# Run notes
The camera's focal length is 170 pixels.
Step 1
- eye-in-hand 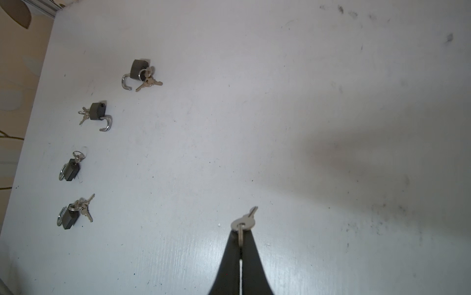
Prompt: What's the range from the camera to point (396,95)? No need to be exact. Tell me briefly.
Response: Point (396,95) lies at roughly 14 cm from the camera.

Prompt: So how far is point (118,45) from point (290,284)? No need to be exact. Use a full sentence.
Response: Measured in 3D, the distance from point (118,45) to point (290,284) is 48 cm.

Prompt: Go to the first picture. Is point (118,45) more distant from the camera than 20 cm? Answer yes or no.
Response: Yes

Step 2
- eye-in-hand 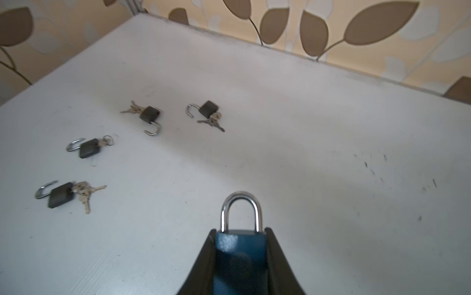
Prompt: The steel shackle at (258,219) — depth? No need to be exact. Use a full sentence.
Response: The camera's distance to the steel shackle at (258,219) comes out to 9 cm.

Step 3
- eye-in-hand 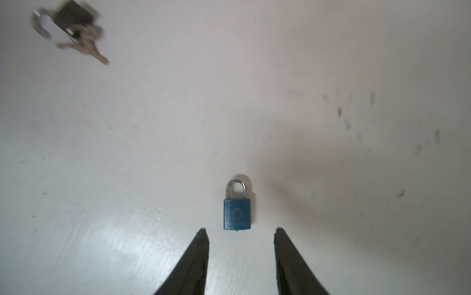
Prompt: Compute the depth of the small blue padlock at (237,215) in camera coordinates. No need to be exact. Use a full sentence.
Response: The camera sees the small blue padlock at (237,215) at a depth of 15 cm.

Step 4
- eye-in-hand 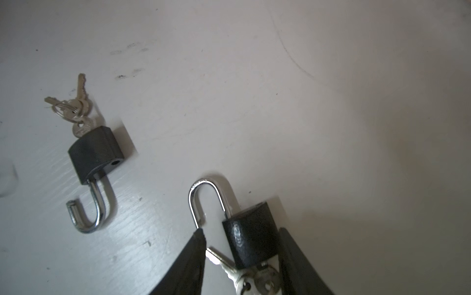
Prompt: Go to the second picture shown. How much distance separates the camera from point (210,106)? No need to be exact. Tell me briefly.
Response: The scene depth at point (210,106) is 35 cm.

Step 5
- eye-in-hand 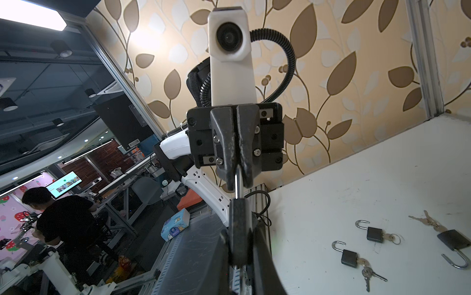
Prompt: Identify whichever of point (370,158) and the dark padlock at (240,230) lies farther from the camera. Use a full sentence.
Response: For point (370,158) versus the dark padlock at (240,230), the deeper object is point (370,158).

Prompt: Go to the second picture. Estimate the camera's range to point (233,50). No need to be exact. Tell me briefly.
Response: The distance between the lens and point (233,50) is 46 cm.

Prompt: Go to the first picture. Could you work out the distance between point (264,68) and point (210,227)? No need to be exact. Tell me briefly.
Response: Point (264,68) and point (210,227) are 19 cm apart.

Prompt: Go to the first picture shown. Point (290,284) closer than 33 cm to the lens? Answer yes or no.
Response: Yes

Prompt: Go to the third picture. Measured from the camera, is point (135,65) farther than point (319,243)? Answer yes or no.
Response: Yes

